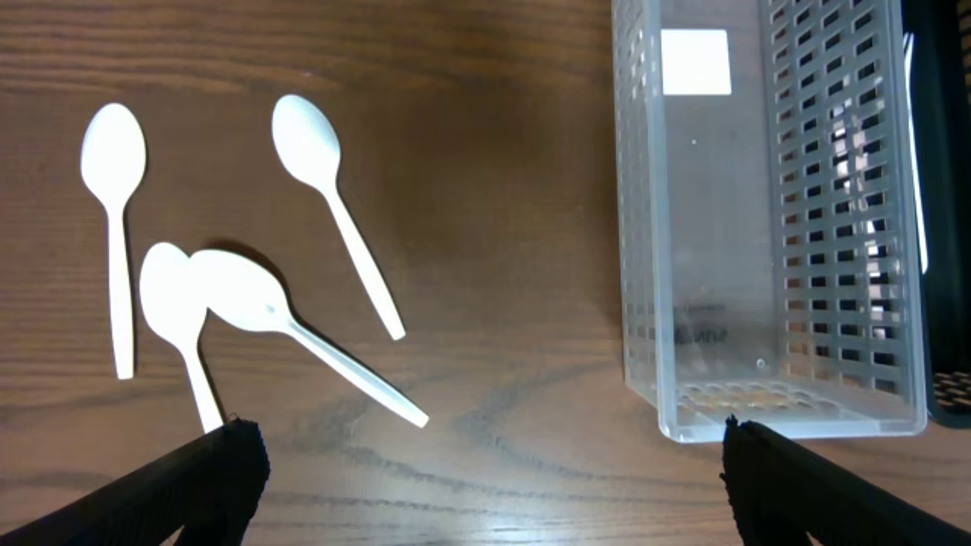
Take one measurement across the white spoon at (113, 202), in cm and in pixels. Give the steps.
True size ≈ 14.8 cm
Edges: (113, 103), (113, 345)
Size in pixels = 345 − 103 = 242 px
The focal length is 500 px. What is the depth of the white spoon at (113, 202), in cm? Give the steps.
Depth = focal length × true size ÷ size in pixels = 500 × 14.8 ÷ 242 = 30.6 cm
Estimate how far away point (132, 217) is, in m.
0.298
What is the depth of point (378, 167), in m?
0.310
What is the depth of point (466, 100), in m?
0.316
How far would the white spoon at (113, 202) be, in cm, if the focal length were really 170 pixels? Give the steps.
Depth = focal length × true size ÷ size in pixels = 170 × 14.8 ÷ 242 = 10.4 cm
